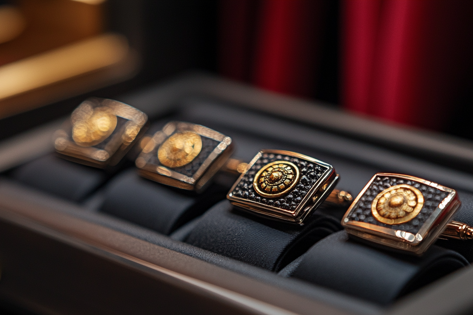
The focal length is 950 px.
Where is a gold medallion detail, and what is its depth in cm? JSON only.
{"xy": [397, 205], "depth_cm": 16.4}
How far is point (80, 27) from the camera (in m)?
0.263
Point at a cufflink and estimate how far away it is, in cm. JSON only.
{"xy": [405, 213], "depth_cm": 16.2}
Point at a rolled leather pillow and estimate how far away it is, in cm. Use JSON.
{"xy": [371, 268], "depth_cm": 16.0}
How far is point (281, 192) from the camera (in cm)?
17.6
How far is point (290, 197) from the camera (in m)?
0.175
